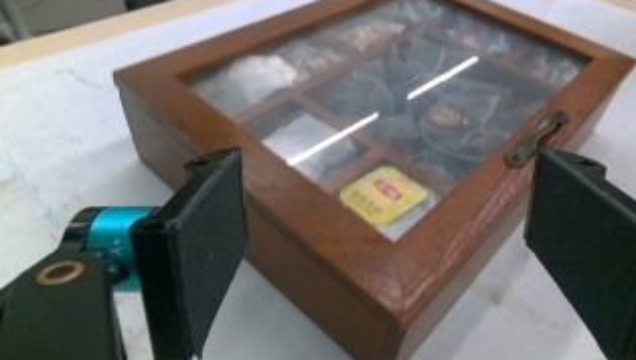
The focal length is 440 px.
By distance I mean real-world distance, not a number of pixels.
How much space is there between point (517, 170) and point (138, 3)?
39.42 inches

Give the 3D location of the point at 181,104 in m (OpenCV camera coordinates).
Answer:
(-0.067, -0.038, 0.222)

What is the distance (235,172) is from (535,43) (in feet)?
0.92

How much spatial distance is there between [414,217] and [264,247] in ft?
0.22

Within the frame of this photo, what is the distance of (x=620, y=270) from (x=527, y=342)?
147 mm

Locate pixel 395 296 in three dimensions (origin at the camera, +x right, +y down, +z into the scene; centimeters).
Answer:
(2.7, 4.0, 15.0)

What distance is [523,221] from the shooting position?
252 millimetres

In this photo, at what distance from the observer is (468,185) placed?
0.19 m

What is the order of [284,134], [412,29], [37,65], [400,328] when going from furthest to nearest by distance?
[37,65] → [412,29] → [284,134] → [400,328]

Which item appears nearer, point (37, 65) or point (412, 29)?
point (412, 29)

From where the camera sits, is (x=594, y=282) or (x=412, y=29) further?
(x=412, y=29)

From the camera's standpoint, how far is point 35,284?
2.59 inches

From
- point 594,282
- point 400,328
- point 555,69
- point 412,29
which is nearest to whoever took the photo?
point 594,282

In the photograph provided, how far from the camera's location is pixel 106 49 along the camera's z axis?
373 mm

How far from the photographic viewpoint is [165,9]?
1.544 feet

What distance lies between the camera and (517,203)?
19.1 cm

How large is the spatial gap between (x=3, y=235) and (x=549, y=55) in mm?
343

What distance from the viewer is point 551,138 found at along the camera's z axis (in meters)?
0.21

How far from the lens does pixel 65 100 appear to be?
320 millimetres

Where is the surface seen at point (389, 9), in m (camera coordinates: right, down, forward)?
(0.056, -0.132, 0.332)

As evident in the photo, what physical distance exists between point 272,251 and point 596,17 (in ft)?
1.61

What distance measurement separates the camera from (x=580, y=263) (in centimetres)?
8.4

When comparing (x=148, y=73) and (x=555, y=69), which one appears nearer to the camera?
(x=148, y=73)
